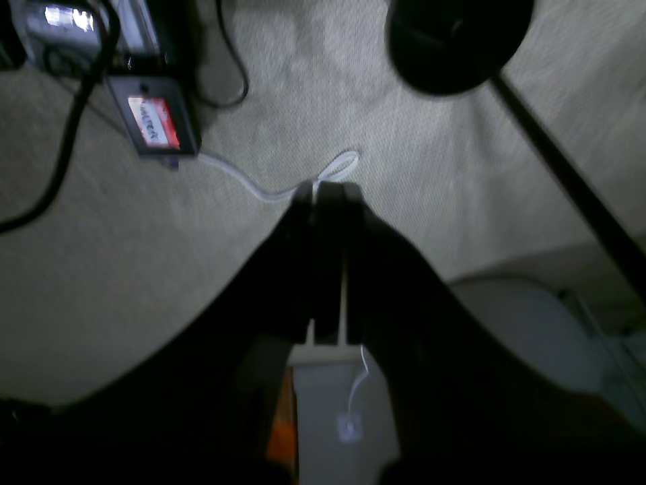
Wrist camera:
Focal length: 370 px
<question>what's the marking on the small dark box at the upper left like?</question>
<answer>it has a red and white label with some lettering on it.</answer>
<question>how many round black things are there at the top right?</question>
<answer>just one</answer>
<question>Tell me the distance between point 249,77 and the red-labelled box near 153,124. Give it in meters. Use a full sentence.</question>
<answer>The estimated distance from the red-labelled box near 153,124 to point 249,77 is 0.163 m.</answer>
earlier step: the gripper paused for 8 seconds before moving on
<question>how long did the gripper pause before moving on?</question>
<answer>it paused for 8 seconds.</answer>
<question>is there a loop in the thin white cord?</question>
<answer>yes, there is</answer>
